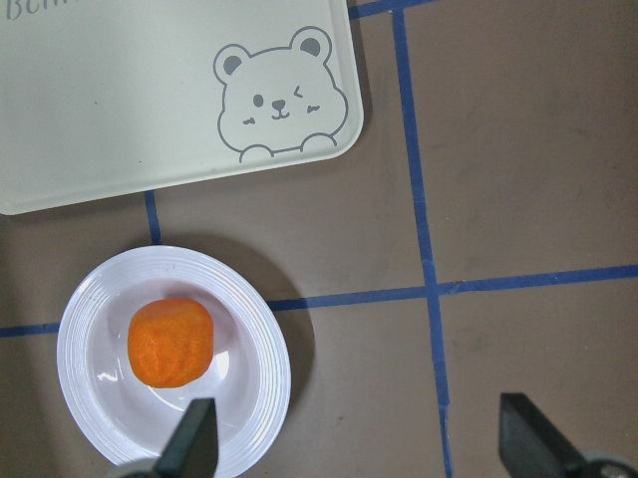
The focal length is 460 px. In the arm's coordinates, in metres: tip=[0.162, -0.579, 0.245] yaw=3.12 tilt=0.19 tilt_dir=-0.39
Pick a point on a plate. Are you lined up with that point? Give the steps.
Plate: at (127, 417)
Going straight down, the gripper lands at: (386, 291)
Gap right in the picture ≈ -0.246 m
Gap up in the picture ≈ -0.121 m
Picture right, in the arm's axes = (cos(yaw), sin(yaw)) = (cos(3.12), sin(3.12)) = (-1.000, 0.022)
Picture up, in the arm's axes = (-sin(yaw), cos(yaw)) = (-0.022, -1.000)
Move = gap right × picture right + gap up × picture up = -0.246 × (-1.000, 0.022) + (-0.121) × (-0.022, -1.000) = (0.249, 0.116) m
Goal = tip + move = (0.162, -0.579) + (0.249, 0.116) = (0.411, -0.463) m
Length of the move = √(0.249² + 0.116²) = 0.275 m
Lined up (within 0.02 m)? 0.275 ≥ 0.02, so no
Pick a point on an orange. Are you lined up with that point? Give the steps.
Orange: at (171, 329)
Going straight down, the gripper lands at: (386, 291)
Gap right in the picture ≈ -0.171 m
Gap up in the picture ≈ -0.022 m
Picture right, in the arm's axes = (cos(yaw), sin(yaw)) = (cos(3.12), sin(3.12)) = (-1.000, 0.022)
Picture up, in the arm's axes = (-sin(yaw), cos(yaw)) = (-0.022, -1.000)
Move = gap right × picture right + gap up × picture up = -0.171 × (-1.000, 0.022) + (-0.022) × (-0.022, -1.000) = (0.171, 0.018) m
Goal = tip + move = (0.162, -0.579) + (0.171, 0.018) = (0.333, -0.561) m
Length of the move = √(0.171² + 0.018²) = 0.172 m
Lined up (within 0.02 m)? 0.172 ≥ 0.02, so no
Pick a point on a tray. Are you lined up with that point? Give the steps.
Tray: at (141, 95)
Going straight down, the gripper lands at: (386, 291)
Gap right in the picture ≈ -0.217 m
Gap up in the picture ≈ 0.180 m
Picture right, in the arm's axes = (cos(yaw), sin(yaw)) = (cos(3.12), sin(3.12)) = (-1.000, 0.022)
Picture up, in the arm's axes = (-sin(yaw), cos(yaw)) = (-0.022, -1.000)
Move = gap right × picture right + gap up × picture up = -0.217 × (-1.000, 0.022) + 0.180 × (-0.022, -1.000) = (0.213, -0.185) m
Goal = tip + move = (0.162, -0.579) + (0.213, -0.185) = (0.375, -0.764) m
Length of the move = √(0.213² + (-0.185)²) = 0.282 m
Lined up (within 0.02 m)? 0.282 ≥ 0.02, so no
